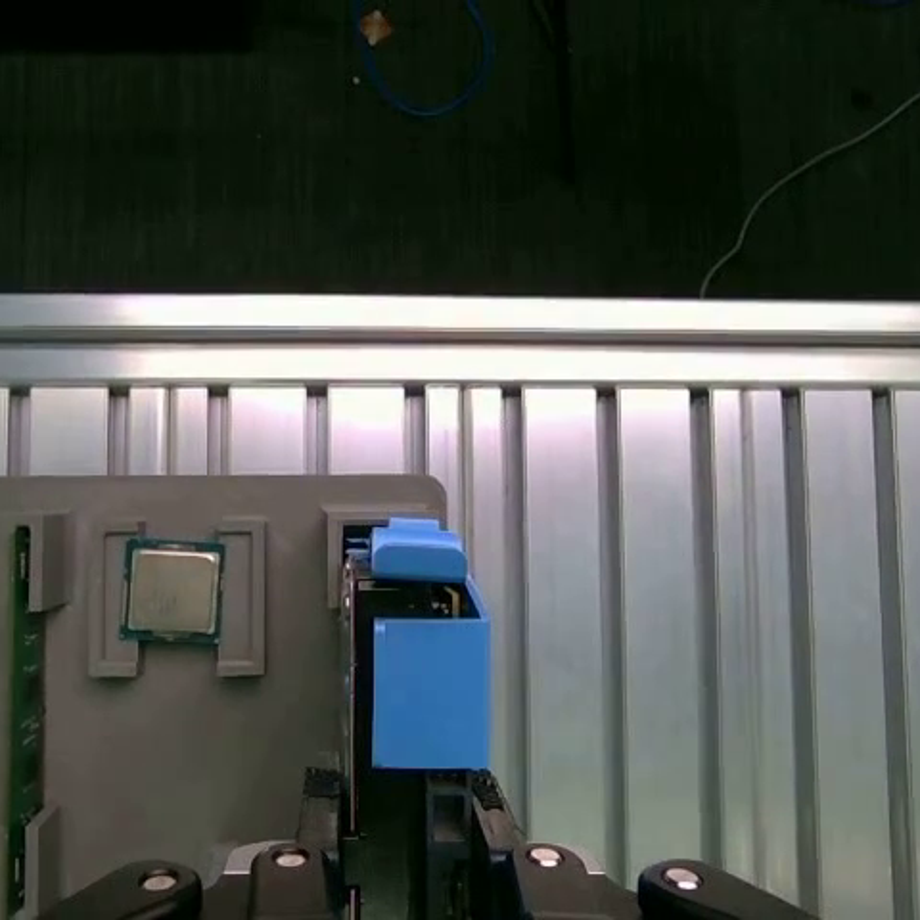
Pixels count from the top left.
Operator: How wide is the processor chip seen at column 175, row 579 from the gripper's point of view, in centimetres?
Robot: Close to 3.4cm.
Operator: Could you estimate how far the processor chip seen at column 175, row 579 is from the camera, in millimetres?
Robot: About 278mm from the camera.
